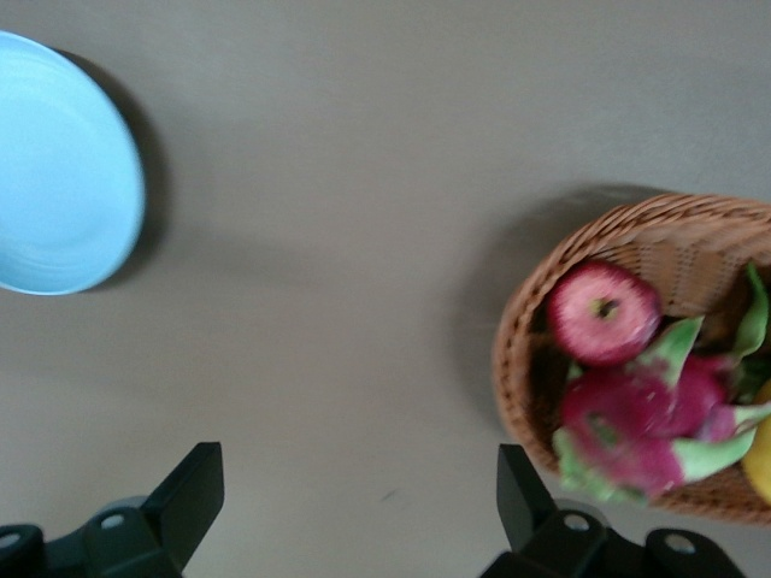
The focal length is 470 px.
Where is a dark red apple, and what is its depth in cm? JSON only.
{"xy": [604, 312], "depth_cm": 30.2}
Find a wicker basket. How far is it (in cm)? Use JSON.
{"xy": [689, 243], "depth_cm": 35.3}
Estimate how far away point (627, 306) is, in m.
0.297
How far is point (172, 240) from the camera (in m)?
0.391
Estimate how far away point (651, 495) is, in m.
0.317
